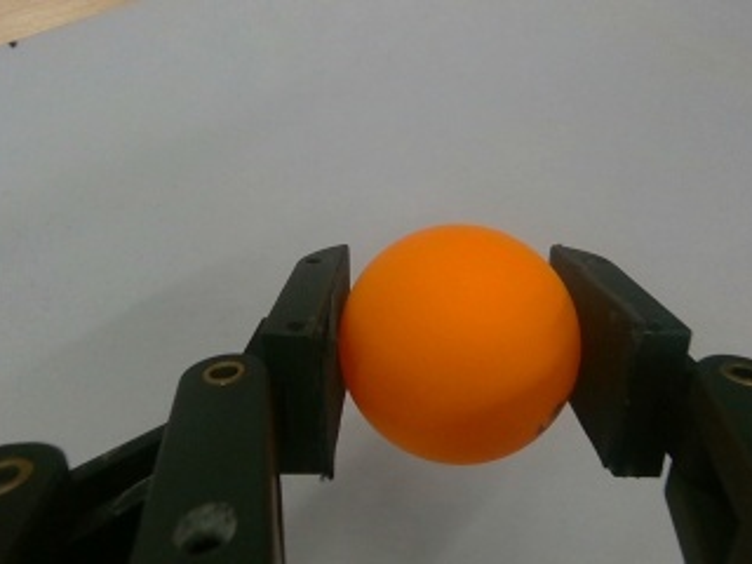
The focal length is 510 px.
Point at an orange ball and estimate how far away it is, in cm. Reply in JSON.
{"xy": [461, 332], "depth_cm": 7.6}
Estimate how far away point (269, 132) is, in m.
0.182
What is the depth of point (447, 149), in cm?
19.6
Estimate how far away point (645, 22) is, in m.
0.262
